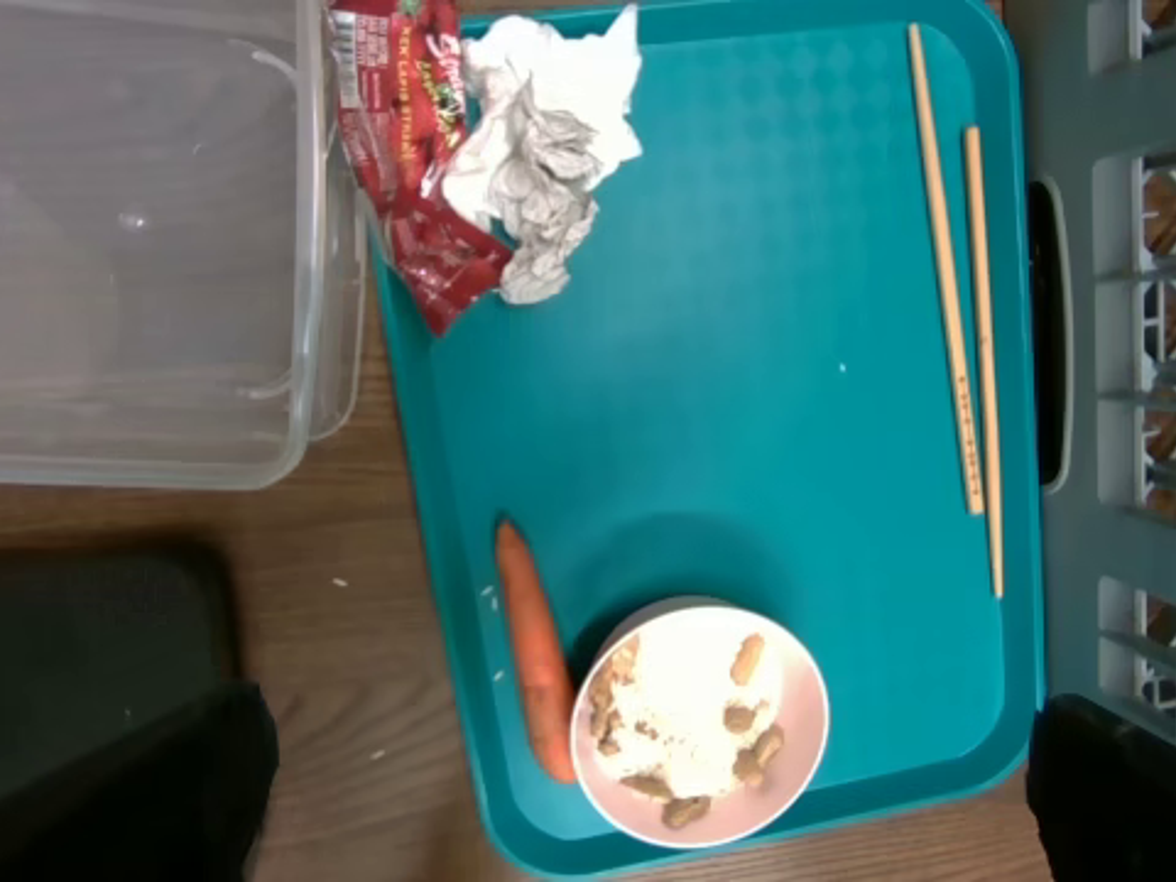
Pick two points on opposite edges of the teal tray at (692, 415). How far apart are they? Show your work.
Real size ≈ 30.5 cm
Opposite edges: (407, 451), (1033, 416)
Size in the image = √((1033 - 407)² + (451 - 416)²) = 627 px
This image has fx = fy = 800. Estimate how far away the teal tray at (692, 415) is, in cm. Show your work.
Depth = focal length · real size / size in the image = 800 · 30.5 / 627 = 38.9 cm
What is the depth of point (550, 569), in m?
0.388
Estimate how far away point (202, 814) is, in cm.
8.2
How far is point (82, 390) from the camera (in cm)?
34.6
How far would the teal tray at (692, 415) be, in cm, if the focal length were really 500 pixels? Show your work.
Depth = focal length · real size / size in the image = 500 · 30.5 / 627 = 24.3 cm
